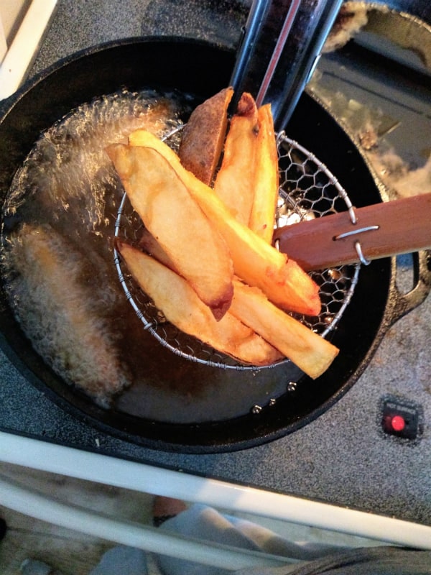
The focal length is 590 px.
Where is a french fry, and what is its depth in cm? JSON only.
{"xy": [270, 323], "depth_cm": 25.8}
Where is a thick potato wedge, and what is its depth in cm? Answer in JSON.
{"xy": [246, 244], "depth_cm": 25.1}
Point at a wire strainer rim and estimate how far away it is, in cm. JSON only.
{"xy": [221, 355], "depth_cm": 31.7}
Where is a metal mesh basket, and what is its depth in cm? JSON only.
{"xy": [291, 208], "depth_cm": 34.1}
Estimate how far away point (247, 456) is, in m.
0.336
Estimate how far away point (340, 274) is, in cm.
33.2
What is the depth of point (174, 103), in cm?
35.1
